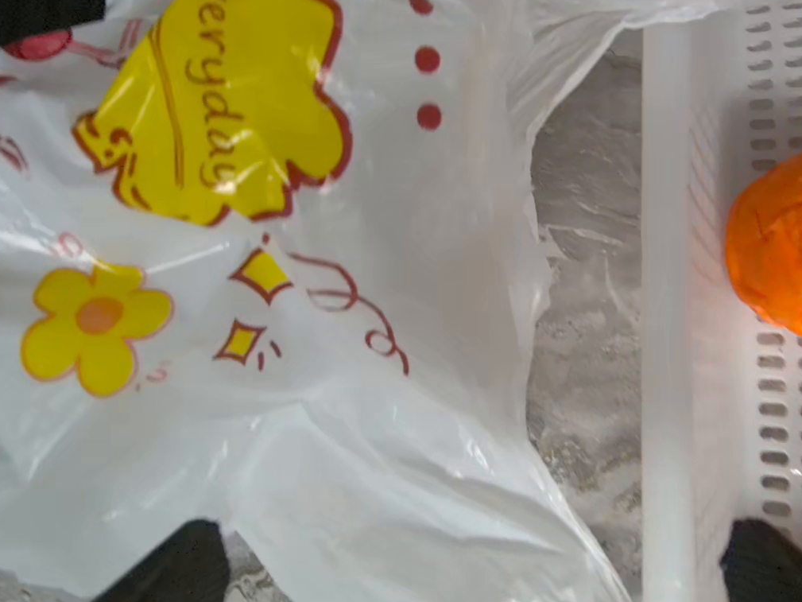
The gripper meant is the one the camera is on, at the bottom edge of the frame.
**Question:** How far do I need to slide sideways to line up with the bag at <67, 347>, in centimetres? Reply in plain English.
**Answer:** Laterally, the bag at <67, 347> lies away from the gripper tips by 11.4 centimetres to the left.

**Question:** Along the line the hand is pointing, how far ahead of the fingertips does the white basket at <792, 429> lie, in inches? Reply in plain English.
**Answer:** The gripper's remaining advance to be level with the white basket at <792, 429> is 4.5 inches.

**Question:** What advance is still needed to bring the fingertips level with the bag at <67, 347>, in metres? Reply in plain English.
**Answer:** For the fingertips to be even with the bag at <67, 347>, the arm must advance 0.059 metres.

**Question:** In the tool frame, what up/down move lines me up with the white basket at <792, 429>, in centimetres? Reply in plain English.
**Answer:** The TCP, moving up or down in the gripper frame to center on the white basket at <792, 429>, needs to go 8.1 centimetres down.

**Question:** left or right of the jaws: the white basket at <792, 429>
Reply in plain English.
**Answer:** Relative to my fingers, the white basket at <792, 429> is on my right.

